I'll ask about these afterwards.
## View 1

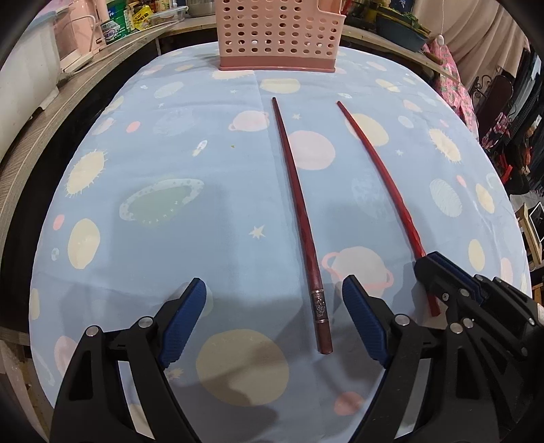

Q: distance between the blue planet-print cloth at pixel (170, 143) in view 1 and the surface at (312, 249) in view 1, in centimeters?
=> 15.8cm.
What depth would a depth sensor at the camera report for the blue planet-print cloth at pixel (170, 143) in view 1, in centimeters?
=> 17.2cm.
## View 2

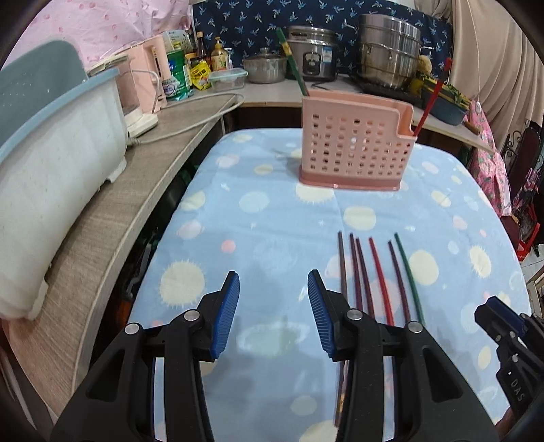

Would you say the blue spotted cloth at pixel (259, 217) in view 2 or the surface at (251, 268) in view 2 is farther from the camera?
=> The blue spotted cloth at pixel (259, 217) in view 2.
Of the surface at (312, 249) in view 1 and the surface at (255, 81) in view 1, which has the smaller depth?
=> The surface at (312, 249) in view 1.
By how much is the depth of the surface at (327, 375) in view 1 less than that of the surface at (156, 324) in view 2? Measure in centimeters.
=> 9.6cm.
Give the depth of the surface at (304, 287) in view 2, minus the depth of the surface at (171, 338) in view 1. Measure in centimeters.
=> 15.5cm.
